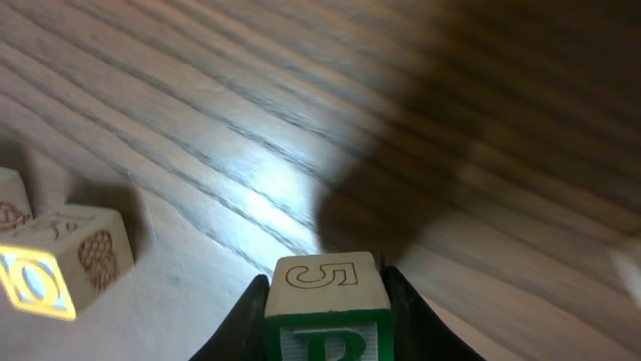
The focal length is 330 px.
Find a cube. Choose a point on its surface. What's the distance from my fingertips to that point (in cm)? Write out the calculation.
Where the fingertips would meet: at (316, 298), depth ≈ 9.5 cm
Cube: at (328, 311), depth ≈ 7.1 cm
Ahead = object depth - fingertip depth = 7.1 - 9.5 = -2.4 cm
Right of the fingertips ≈ 0.3 cm
Down from the fingertips ≈ -0.6 cm
Straight-line distance = √(ahead² + right² + down²) = √((-2.4)² + 0.3² + (-0.6)²) = 2.5 cm
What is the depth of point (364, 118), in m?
0.10
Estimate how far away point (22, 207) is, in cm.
14.0
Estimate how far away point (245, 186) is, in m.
0.12
